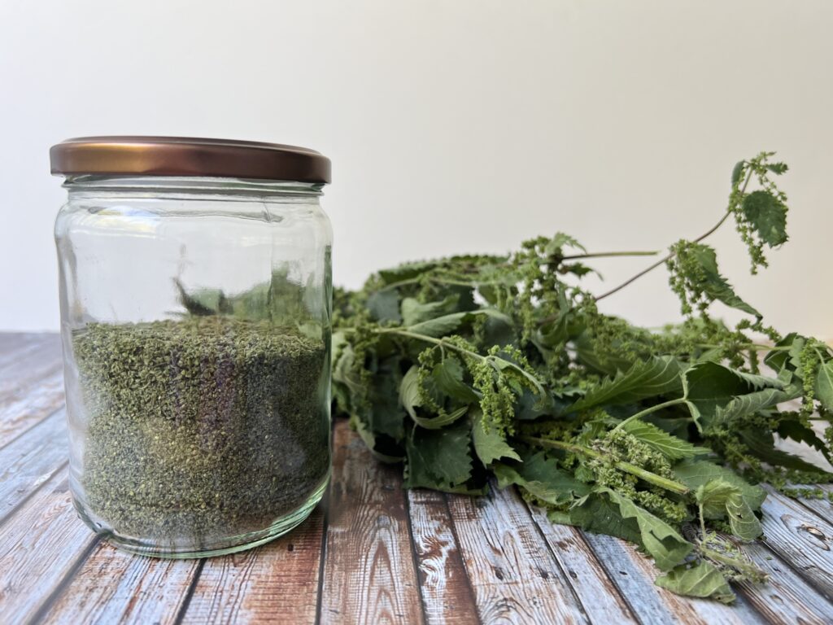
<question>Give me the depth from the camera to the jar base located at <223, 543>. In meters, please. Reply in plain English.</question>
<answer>In camera coordinates, the jar base located at <223, 543> has a depth of 0.291m.</answer>
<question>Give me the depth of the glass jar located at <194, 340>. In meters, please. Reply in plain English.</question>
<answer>In camera coordinates, the glass jar located at <194, 340> has a depth of 0.281m.</answer>
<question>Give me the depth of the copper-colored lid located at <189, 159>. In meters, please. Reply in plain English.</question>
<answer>In camera coordinates, the copper-colored lid located at <189, 159> has a depth of 0.265m.</answer>
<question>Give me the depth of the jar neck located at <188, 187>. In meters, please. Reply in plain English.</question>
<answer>In camera coordinates, the jar neck located at <188, 187> has a depth of 0.281m.</answer>
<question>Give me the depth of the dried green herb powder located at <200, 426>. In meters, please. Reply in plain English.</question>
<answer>In camera coordinates, the dried green herb powder located at <200, 426> has a depth of 0.280m.</answer>
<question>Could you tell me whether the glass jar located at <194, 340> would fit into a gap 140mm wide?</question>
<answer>yes</answer>
